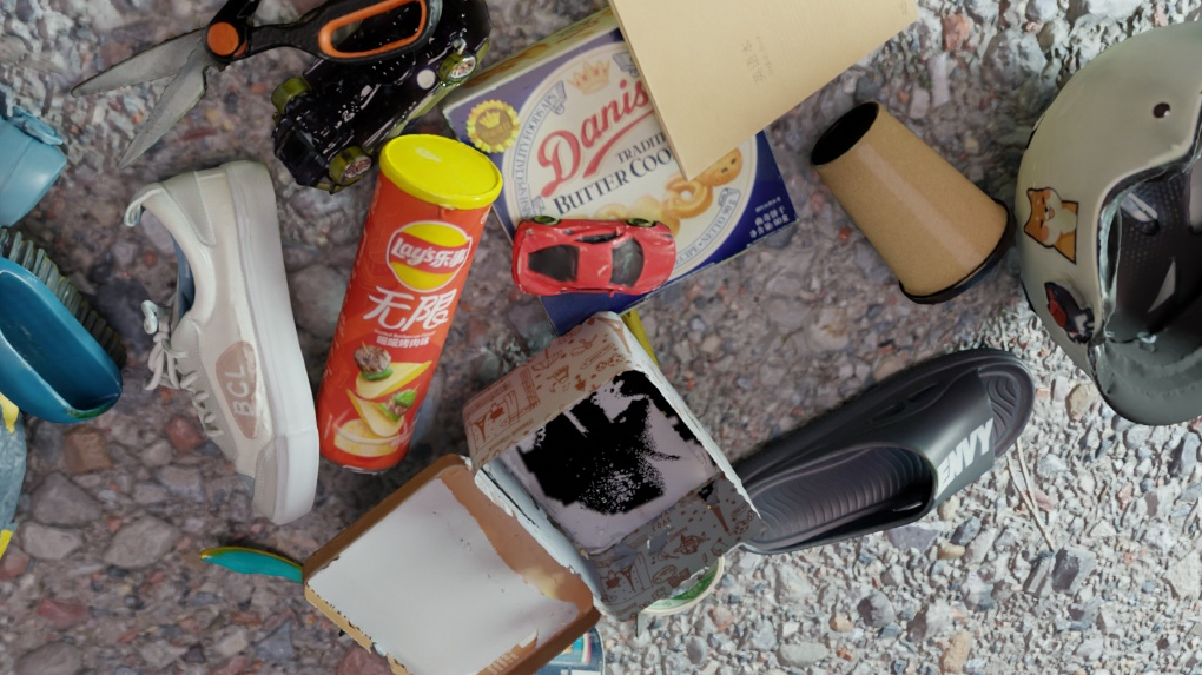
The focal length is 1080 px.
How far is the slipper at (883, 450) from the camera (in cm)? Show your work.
Edge pixels: (745, 544), (1034, 388)
Physical size across the line of sight: about 24.9 cm
Size in the image = sqrt((1034 - 745)^2 + (544 - 388)^2) = 328 px
Depth = focal length * physical size / size in the image = 1080 * 24.9 / 328 = 82.0 cm
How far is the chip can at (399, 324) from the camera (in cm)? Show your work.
Edge pixels: (450, 138), (335, 463)
Physical size across the line of sight: about 21.4 cm
Size in the image = sqrt((450 - 335)^2 + (463 - 138)^2) = 345 px
Depth = focal length * physical size / size in the image = 1080 * 21.4 / 345 = 67.0 cm
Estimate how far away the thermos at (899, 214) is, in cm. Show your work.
Edge pixels: (851, 109), (976, 282)
Physical size across the line of sight: about 14.6 cm
Size in the image = sqrt((976 - 851)^2 + (282 - 109)^2) = 213 px
Depth = focal length * physical size / size in the image = 1080 * 14.6 / 213 = 74.0 cm
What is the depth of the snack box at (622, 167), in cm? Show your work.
Edge pixels: (526, 292), (775, 164)
Physical size across the line of sight: about 18.2 cm
Size in the image = sqrt((775 - 526)^2 + (292 - 164)^2) = 280 px
Depth = focal length * physical size / size in the image = 1080 * 18.2 / 280 = 70.2 cm
